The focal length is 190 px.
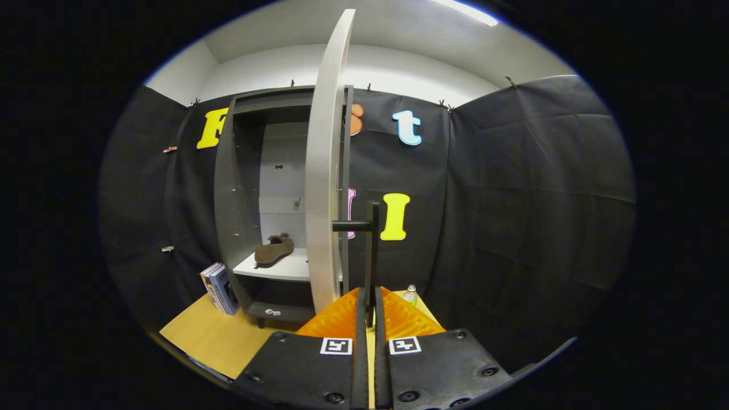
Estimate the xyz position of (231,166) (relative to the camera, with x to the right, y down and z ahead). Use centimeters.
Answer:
(-44.3, -17.0, 46.7)

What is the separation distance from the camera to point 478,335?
28.32 inches

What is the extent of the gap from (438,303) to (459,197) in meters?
0.858

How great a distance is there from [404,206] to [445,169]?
397 millimetres

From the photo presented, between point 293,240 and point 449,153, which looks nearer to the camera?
point 293,240

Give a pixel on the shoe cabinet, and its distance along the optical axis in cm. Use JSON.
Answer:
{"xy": [239, 216], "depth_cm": 53.7}

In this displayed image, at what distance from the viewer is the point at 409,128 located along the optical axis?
103.3cm

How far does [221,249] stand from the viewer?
420 millimetres

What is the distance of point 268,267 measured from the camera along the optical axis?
51.5cm

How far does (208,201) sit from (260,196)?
448 mm

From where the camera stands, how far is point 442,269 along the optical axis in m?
1.133

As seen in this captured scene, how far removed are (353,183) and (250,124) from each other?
637mm

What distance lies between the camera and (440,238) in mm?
1169

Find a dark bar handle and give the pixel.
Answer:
(371,250)

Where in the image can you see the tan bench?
(211, 336)

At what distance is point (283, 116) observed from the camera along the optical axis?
54.1 centimetres

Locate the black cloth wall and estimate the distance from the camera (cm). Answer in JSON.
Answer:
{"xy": [512, 199], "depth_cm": 69.7}

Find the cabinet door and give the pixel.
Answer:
[323,171]

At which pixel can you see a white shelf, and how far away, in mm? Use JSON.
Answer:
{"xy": [273, 267], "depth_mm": 516}

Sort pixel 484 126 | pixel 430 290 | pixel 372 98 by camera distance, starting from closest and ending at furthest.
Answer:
pixel 484 126
pixel 372 98
pixel 430 290

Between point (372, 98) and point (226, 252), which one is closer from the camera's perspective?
point (226, 252)

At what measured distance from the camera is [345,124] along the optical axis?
43.8 cm

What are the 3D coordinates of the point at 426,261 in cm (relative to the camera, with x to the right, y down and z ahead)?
(38.9, 37.9, 118.8)
